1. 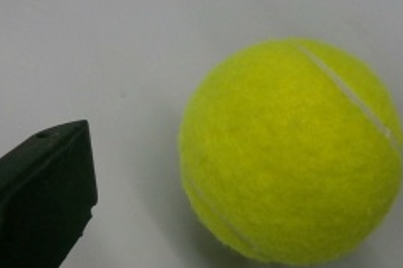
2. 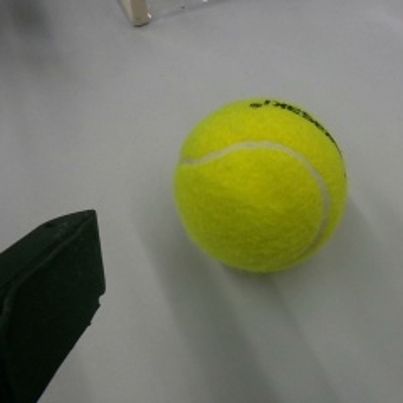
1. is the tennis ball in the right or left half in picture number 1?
right
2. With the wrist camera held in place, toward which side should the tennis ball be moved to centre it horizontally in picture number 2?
left
